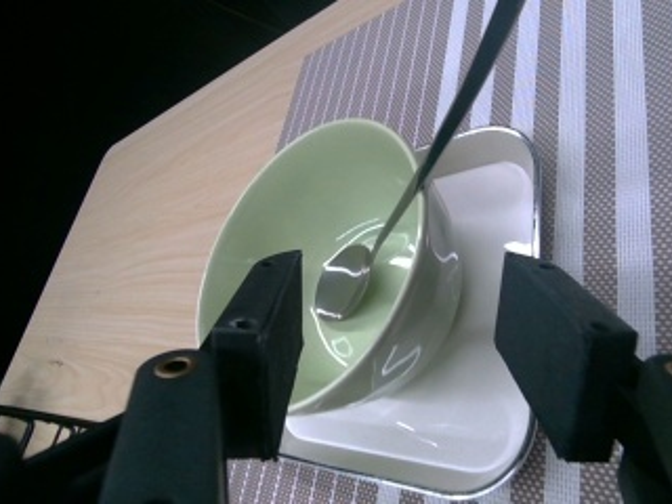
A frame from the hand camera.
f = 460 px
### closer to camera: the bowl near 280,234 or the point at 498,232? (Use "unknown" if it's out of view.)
The point at 498,232.

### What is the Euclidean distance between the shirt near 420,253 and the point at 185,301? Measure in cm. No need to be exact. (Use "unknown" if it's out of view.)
unknown

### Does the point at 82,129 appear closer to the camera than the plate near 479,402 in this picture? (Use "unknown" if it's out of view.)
No.

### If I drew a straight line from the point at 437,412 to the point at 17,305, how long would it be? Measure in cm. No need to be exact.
128 cm.

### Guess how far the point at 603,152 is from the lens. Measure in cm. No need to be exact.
18 cm.

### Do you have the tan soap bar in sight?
No.

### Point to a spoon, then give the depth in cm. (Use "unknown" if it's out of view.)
347,286, 21 cm

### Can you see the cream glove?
No.

